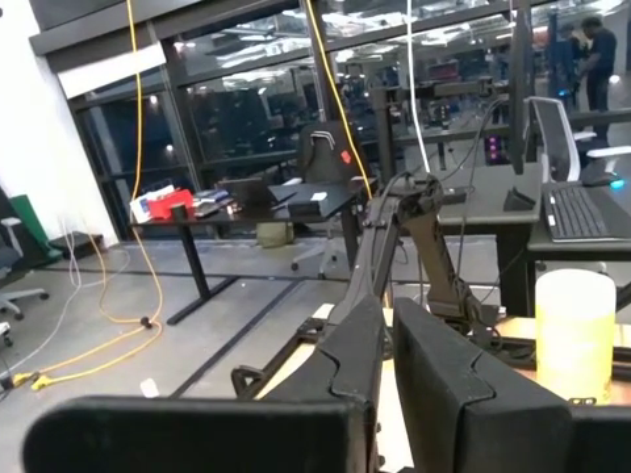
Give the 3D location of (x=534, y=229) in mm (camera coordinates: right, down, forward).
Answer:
(628, -21, 1176)

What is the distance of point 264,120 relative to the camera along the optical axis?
13.443 ft

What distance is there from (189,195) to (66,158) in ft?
9.405

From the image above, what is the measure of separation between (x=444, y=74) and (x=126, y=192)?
12.227ft

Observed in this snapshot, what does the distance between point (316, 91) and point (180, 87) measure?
4.748 ft

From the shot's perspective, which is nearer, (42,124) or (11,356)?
(11,356)

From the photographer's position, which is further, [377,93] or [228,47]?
[228,47]

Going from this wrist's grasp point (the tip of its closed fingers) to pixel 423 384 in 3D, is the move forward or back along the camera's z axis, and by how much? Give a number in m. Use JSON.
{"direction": "back", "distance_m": 0.035}

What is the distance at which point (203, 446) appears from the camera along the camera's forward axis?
0.036 m

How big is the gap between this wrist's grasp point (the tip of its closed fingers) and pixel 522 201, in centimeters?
118.8

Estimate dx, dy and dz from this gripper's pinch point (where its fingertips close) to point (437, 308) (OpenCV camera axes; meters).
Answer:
(0.214, 0.116, 0.684)

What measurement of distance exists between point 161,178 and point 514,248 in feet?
14.187

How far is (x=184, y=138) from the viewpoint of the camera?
4.421 metres

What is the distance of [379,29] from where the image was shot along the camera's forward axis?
3.451 m

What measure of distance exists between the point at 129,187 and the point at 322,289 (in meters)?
3.028

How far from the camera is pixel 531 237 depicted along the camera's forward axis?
1.142 meters

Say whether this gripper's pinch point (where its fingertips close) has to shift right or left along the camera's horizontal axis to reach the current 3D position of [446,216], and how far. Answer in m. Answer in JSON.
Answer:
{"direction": "right", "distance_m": 0.364}

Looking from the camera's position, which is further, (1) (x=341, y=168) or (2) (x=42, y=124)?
(2) (x=42, y=124)

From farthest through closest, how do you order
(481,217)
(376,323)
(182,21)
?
(182,21) > (481,217) > (376,323)

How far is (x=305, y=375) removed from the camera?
0.065 meters

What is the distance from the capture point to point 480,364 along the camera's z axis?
0.221 feet

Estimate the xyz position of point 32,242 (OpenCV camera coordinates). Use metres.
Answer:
(-3.026, 0.065, 4.738)

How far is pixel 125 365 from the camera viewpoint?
2.694 m

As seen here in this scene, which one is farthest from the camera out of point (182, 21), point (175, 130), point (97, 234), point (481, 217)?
point (97, 234)

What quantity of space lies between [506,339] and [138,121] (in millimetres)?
4566

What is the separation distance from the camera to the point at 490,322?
33.97 inches

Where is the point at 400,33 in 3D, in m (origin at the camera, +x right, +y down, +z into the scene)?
(0.688, -1.640, 3.398)
